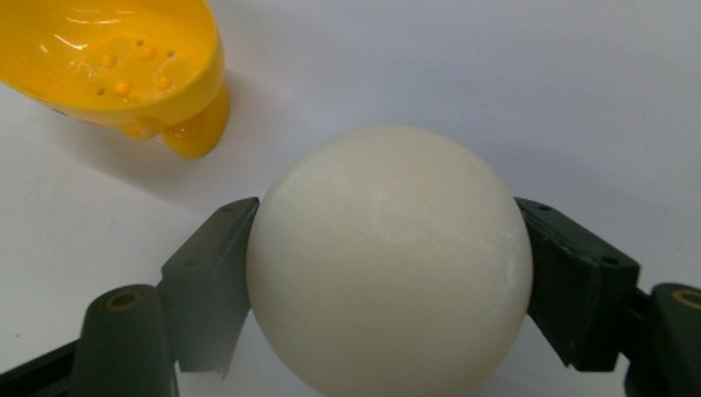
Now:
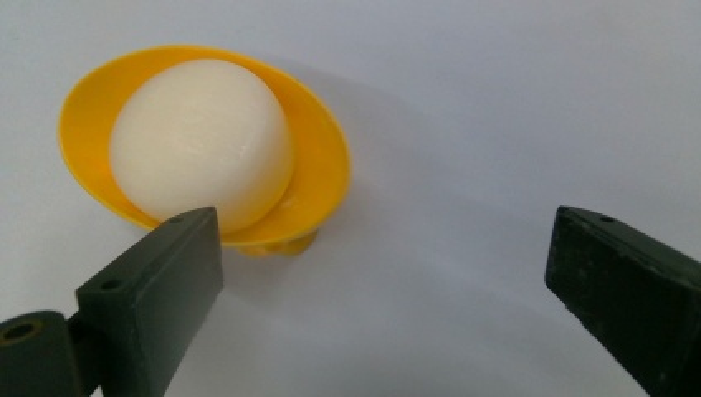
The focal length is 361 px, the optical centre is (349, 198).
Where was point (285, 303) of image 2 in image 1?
[186, 199]
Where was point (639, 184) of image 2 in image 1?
[508, 73]
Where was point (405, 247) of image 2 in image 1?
[297, 142]
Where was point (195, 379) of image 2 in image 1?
[101, 271]
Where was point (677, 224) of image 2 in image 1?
[538, 104]
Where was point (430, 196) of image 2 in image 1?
[322, 97]
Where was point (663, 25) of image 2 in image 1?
out of view
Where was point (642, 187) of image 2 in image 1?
[511, 76]
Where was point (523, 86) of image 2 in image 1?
out of view
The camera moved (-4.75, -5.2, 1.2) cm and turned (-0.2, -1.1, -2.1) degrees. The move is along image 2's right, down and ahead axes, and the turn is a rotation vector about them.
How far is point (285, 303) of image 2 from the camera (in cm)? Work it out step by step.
Same point in image 1: (186, 199)
Lens distortion: small
Without the rotation = (186, 199) rotated by (0.2, 1.1, 2.1) degrees = (194, 192)
Shift in y = 192 - 303 = -111 px
Pixels from centre = 192 - 198 = -6 px
Depth = (focal length × move down - pixels from centre × move ahead) / shift = (361 × (-5.2) - (-6) × 1.2) / (-111) = (-1877.2 - (-7.2)) / (-111) = -1870 / (-111) = 16.8 cm
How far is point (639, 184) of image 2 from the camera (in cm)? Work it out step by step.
Same point in image 1: (508, 73)
Lens distortion: small
Without the rotation = (508, 73) rotated by (0.2, 1.1, 2.1) degrees = (521, 77)
Shift in x = 521 - 639 = -118 px
Pixels from centre = 521 - 349 = 172 px
Depth = (focal length × move right - pixels from centre × move ahead) / shift = (361 × (-4.75) - 172 × 1.2) / (-118) = (-1714.75 - 206.4) / (-118) = -1921.15 / (-118) = 16.3 cm
